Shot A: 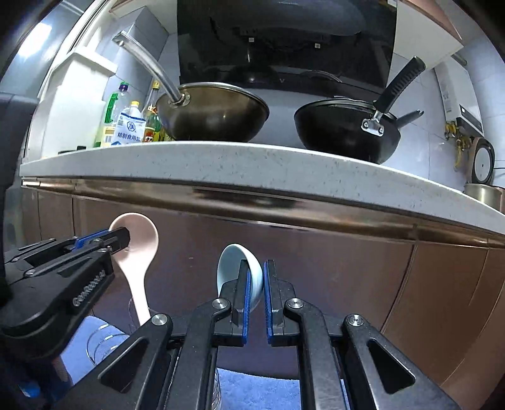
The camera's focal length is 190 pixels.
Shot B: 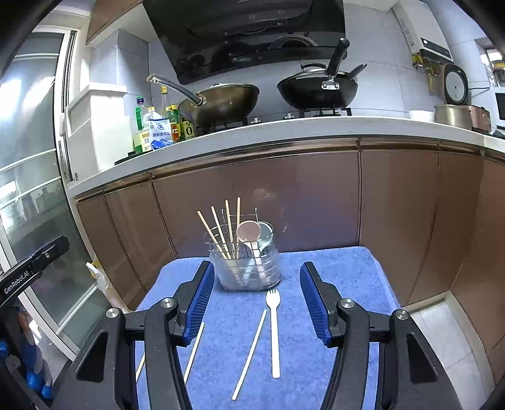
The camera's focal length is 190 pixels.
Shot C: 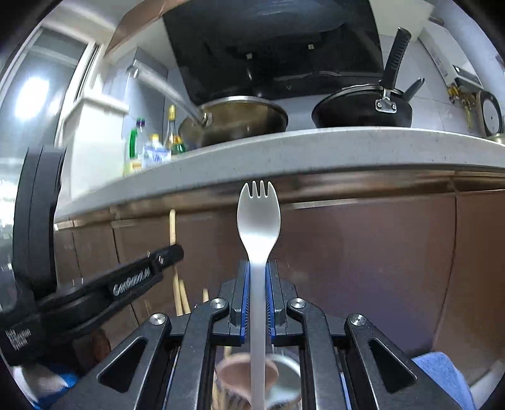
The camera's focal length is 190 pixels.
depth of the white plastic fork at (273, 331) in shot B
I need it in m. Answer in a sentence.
It's about 0.292 metres away.
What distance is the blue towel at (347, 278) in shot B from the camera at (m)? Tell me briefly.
About 0.380 metres from the camera.
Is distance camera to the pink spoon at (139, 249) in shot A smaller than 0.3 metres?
Yes.
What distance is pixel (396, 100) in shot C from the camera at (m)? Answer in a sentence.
Its depth is about 0.301 metres.
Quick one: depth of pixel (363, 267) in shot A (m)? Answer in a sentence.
It's about 0.204 metres away.
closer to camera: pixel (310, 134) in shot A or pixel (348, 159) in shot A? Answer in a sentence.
The nearer one is pixel (348, 159) in shot A.
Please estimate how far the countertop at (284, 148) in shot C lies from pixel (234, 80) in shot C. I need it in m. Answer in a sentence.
They're about 0.687 metres apart.
